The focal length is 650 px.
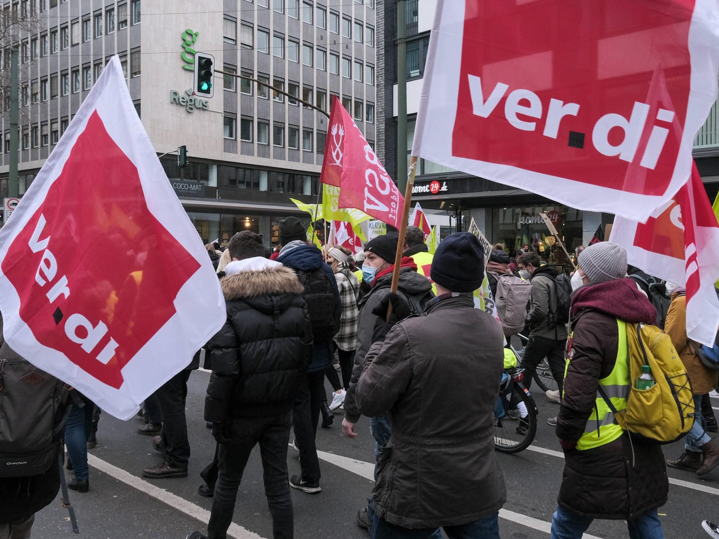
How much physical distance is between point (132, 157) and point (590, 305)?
7.03 feet

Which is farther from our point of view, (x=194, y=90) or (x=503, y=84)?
(x=194, y=90)

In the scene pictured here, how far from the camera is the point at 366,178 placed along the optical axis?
6.90 meters

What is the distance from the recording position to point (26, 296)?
2.56 m

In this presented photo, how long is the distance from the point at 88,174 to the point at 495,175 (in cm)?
168

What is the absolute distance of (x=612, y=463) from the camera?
2971mm

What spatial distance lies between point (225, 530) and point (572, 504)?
196cm

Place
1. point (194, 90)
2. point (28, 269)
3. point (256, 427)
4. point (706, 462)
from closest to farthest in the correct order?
point (28, 269), point (256, 427), point (706, 462), point (194, 90)

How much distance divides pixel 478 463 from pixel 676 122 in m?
1.69

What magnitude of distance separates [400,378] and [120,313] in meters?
1.14

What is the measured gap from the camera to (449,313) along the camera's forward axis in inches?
108

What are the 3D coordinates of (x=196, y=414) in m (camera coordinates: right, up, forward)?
(-1.75, -1.57, 7.11)

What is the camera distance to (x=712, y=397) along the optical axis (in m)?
7.77

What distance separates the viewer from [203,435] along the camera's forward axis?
20.8 feet

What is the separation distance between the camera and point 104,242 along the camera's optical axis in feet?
8.63

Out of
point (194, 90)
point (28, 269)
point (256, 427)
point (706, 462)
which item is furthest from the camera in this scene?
point (194, 90)

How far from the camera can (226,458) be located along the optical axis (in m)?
3.74

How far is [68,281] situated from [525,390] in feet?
14.4

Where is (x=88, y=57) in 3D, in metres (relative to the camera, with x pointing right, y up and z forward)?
(-17.84, 14.00, 43.80)

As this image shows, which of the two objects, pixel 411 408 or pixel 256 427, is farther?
pixel 256 427

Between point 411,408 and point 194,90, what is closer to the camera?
point 411,408

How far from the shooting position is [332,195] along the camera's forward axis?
8.13 m

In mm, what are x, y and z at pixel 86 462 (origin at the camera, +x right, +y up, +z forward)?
(-2030, -1443, 4958)
